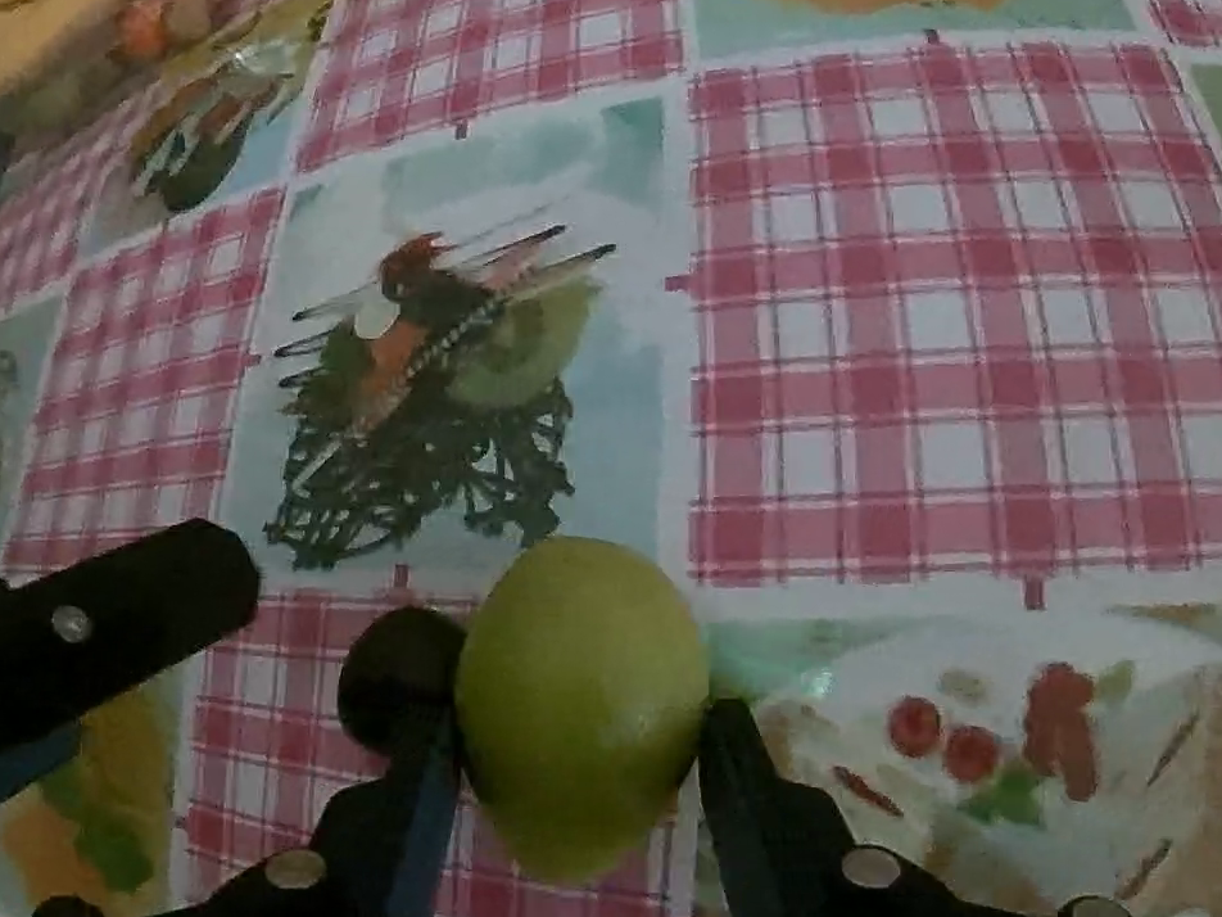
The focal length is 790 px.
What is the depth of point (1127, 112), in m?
0.125
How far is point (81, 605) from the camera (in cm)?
8.8
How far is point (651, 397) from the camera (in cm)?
15.4
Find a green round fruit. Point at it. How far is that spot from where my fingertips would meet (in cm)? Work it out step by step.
Where the fingertips would meet: pixel (578, 737), depth ≈ 12.9 cm
Green round fruit: pixel (585, 671), depth ≈ 11.1 cm
Forward = object depth − fingertip depth = 11.1 − 12.9 = -1.8 cm
Right of the fingertips ≈ 0.1 cm
Down from the fingertips ≈ -1.5 cm
Straight-line distance = √(forward² + right² + down²) = √((-1.8)² + 0.1² + (-1.5)²) = 2.3 cm
